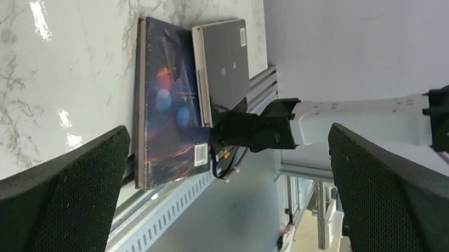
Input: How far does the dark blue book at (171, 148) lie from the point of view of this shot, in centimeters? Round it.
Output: 45
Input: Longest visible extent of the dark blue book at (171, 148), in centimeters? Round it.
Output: 21
